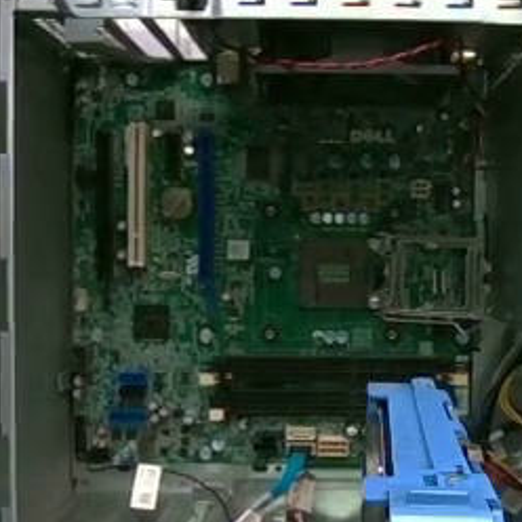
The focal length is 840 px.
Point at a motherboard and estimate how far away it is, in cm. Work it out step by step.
Location: (278, 253)
Opposite edges: (74, 265), (483, 265)
Size in the image = 483 - 74 = 409 px
True size ≈ 24.5 cm
Distance from the camera = focal length × true size / size in the image = 840 × 24.5 / 409 = 50.3 cm
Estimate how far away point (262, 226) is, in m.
0.51
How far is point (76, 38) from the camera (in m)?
0.40
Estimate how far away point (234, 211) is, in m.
0.51
